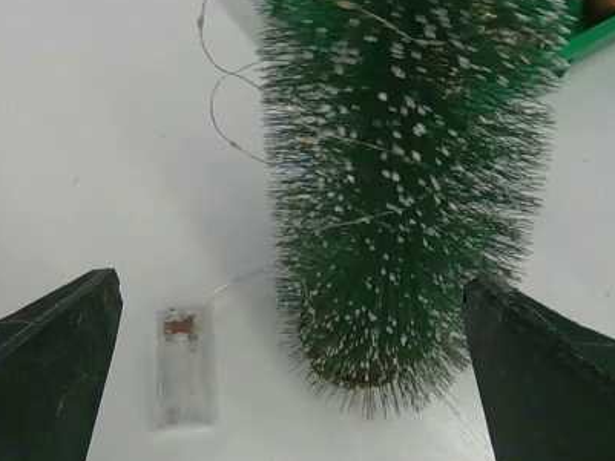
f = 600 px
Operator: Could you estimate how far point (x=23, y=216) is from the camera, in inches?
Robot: 17.3 inches
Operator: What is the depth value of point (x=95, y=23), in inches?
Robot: 20.8 inches
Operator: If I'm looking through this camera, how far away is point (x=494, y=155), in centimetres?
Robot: 22.7 centimetres
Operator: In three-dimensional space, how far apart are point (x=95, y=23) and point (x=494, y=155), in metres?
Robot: 0.429 metres
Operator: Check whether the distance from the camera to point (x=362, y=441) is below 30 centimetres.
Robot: No
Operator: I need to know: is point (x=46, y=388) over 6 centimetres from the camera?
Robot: Yes
